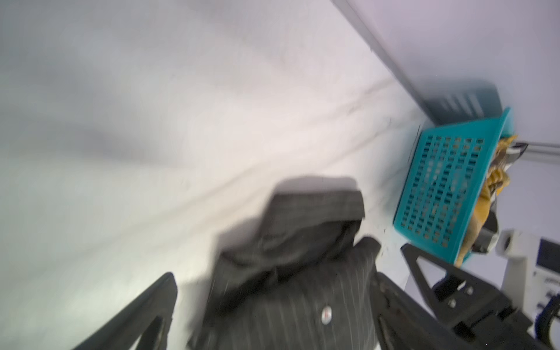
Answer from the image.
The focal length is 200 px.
In this picture, how far from the camera is the surface at <264, 80> (cm)? approximately 15.8 centimetres
In this picture, how far from the camera is the surface at <209, 277> (cm)? approximately 17.3 centimetres
From this vantage point, how far off is the surface at <283, 284> (cm)? approximately 19.8 centimetres
How far away does the surface at <224, 247> sit from the point where this was shot (cm)? approximately 17.5 centimetres
Range to the surface at <450, 257> (cm)? approximately 30.3 centimetres
What's the camera depth reading for the surface at <367, 40> (cm)? approximately 22.4 centimetres
What's the camera's distance to the surface at <383, 26> (cm)? approximately 23.2 centimetres
